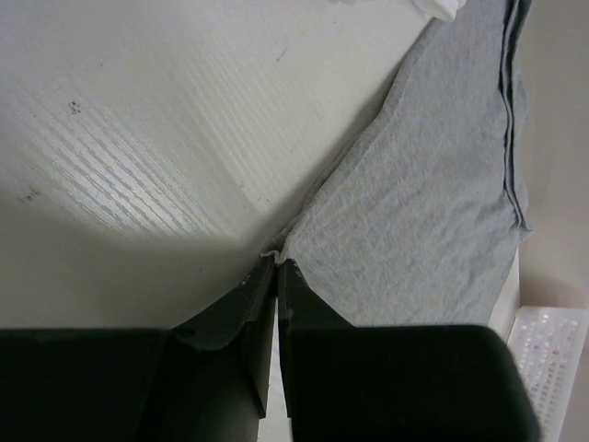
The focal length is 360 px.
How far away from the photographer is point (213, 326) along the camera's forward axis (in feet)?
0.255

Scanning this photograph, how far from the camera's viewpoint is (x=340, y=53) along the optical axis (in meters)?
0.164

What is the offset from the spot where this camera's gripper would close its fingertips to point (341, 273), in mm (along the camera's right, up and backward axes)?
(33, -9, -41)

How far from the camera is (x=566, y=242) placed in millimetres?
548

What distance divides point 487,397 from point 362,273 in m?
0.179

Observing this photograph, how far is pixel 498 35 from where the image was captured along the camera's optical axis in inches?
12.06

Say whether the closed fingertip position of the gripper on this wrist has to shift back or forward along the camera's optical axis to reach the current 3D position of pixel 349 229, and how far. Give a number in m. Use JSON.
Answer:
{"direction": "forward", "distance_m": 0.039}

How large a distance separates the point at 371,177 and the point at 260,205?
0.076 metres

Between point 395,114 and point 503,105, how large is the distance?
218 millimetres

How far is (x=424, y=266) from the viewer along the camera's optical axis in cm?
27.0

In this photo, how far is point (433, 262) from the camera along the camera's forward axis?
28.2 centimetres

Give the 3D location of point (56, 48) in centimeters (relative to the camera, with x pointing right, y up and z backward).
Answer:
(-5.6, 4.3, -8.6)

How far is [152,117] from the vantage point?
10.7cm

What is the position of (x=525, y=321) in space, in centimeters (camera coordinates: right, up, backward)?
(44.6, -17.9, -66.5)

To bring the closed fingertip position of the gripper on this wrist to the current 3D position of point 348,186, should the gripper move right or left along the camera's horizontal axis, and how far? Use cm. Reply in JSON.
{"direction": "right", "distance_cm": 3.5}

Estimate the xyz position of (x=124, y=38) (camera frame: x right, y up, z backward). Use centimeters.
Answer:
(-4.5, 5.1, -9.7)

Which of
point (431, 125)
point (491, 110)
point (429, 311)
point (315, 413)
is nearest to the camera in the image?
point (315, 413)

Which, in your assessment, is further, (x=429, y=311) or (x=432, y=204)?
(x=429, y=311)

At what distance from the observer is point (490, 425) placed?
2.8 cm

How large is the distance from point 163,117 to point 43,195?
4.0 cm

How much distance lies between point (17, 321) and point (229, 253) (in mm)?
68

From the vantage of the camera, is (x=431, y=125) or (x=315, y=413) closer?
(x=315, y=413)

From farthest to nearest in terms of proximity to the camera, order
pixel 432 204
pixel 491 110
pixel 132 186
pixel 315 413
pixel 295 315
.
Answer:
pixel 491 110 > pixel 432 204 > pixel 132 186 > pixel 295 315 > pixel 315 413

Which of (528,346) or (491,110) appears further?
(528,346)

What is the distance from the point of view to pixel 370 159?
7.43 inches

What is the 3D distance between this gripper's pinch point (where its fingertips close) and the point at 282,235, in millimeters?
14

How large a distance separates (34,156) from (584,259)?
707 millimetres
